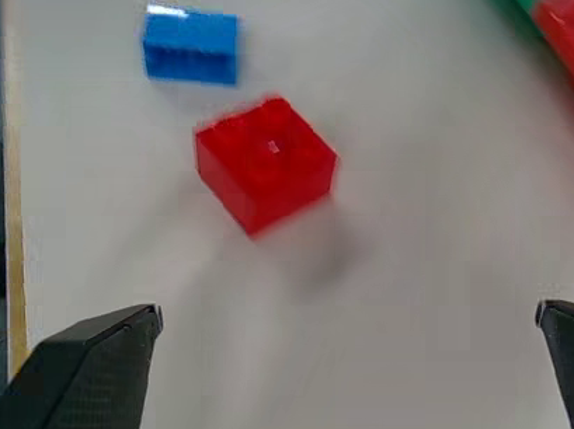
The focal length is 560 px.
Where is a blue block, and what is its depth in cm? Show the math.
Location: (191, 45)
Endpoints: (142, 40), (239, 51)
Apparent span = √((239 − 142)² + (51 − 40)²) = 98 px
Physical span ≈ 3.4 cm
Distance = focal length × physical span ÷ apparent span = 560 × 3.4 ÷ 98 = 19.4 cm
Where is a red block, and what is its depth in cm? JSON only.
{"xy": [264, 163], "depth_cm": 16.9}
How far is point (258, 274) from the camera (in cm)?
17.3
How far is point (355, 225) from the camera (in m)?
0.187
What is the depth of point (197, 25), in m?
0.200
